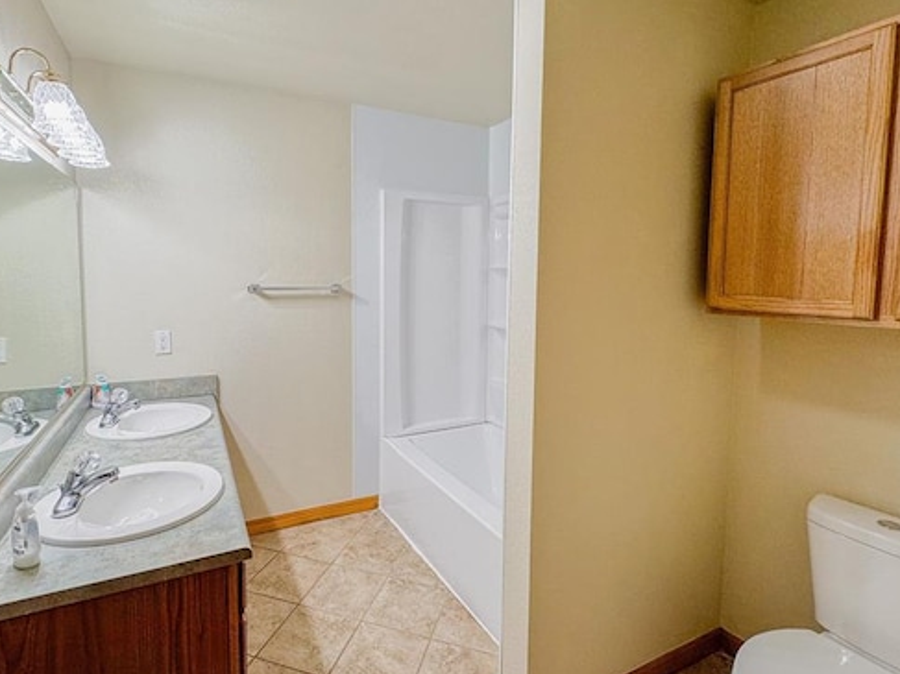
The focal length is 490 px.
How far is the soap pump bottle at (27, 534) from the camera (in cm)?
110.2
